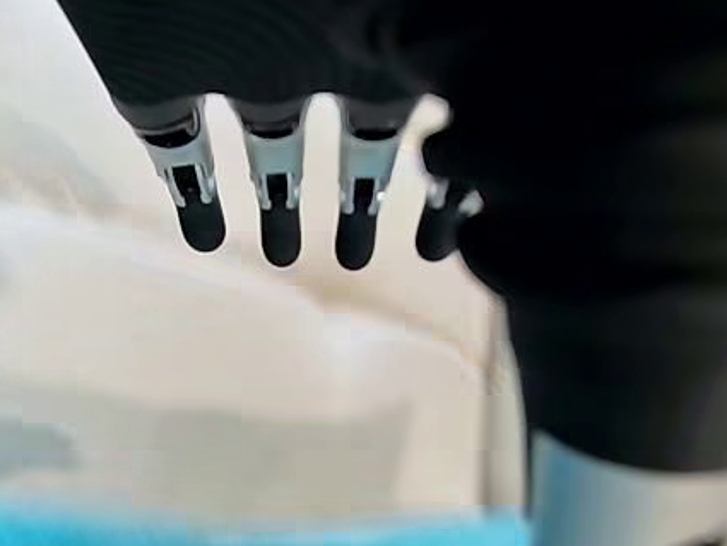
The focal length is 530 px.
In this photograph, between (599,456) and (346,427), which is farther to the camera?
(346,427)

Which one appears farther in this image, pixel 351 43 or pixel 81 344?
pixel 81 344

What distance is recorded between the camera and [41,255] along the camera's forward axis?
28.5 centimetres

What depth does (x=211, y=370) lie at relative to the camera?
337mm

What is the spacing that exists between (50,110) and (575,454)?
1.107 feet

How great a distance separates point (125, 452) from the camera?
0.29 metres

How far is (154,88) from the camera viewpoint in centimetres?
8.4

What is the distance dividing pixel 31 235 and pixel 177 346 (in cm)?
9.6

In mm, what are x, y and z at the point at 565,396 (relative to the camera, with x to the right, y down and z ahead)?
(21, 13, 55)

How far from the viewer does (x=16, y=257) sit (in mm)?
279

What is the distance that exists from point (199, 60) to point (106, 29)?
0.01 meters

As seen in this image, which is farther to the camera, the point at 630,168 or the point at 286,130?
the point at 286,130

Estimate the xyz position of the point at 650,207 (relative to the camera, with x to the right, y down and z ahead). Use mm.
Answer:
(25, -5, 47)

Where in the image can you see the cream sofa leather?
(146, 363)

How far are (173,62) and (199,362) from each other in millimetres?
280

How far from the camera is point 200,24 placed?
0.07 m

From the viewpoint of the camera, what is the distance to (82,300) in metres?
0.29

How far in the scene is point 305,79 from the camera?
0.259 feet
